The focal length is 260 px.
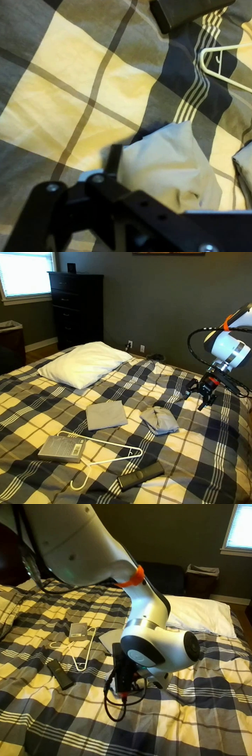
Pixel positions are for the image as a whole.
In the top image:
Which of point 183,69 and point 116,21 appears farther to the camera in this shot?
point 183,69

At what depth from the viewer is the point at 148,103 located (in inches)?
14.20

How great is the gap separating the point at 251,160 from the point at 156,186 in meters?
0.26

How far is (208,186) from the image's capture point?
0.37 m

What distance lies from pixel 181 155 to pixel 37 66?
194mm

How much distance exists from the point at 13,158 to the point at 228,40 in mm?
422

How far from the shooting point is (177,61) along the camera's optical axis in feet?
1.27

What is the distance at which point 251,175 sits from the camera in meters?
0.45

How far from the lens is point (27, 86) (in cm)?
27.2

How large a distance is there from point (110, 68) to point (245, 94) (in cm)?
30.2

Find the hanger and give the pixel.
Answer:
[248,90]

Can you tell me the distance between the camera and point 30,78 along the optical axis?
274 mm

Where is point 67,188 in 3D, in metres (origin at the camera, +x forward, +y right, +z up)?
(0.111, -0.025, -0.027)

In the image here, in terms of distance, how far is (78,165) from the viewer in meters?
0.30

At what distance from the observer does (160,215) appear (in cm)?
8.5

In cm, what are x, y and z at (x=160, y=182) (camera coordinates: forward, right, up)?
(29.6, 4.0, -6.6)

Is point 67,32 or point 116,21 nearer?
point 67,32
